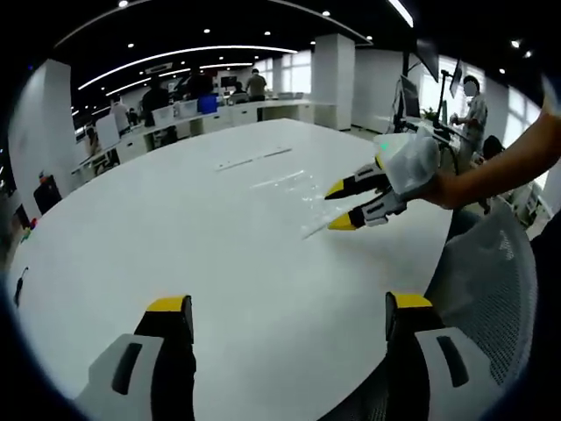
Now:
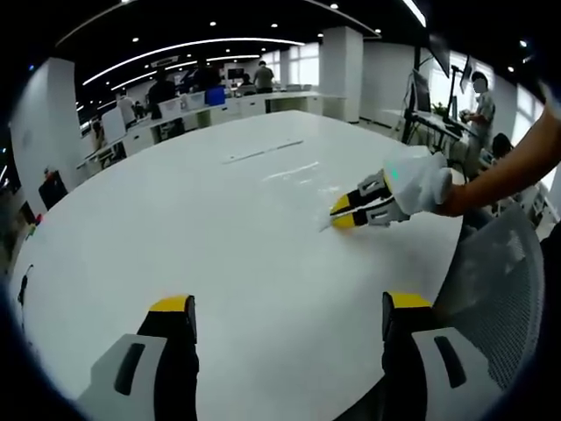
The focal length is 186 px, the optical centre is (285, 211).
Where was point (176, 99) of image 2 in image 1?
[169, 107]
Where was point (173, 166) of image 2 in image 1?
[166, 174]
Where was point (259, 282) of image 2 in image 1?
[248, 287]
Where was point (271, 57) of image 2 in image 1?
[264, 65]
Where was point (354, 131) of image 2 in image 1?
[344, 138]
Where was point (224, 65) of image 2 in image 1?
[218, 73]
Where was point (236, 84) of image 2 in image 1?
[228, 92]
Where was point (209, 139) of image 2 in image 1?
[201, 148]
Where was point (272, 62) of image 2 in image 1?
[264, 70]
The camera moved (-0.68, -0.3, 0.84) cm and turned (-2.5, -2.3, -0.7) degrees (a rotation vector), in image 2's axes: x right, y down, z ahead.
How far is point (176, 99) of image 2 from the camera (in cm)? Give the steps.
Match in image 1: (169, 107)
Lens distortion: too large to triangulate
Depth: about 159.8 cm
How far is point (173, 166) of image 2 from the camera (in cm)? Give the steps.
Match in image 1: (166, 174)
Lens distortion: too large to triangulate
Depth: about 54.8 cm
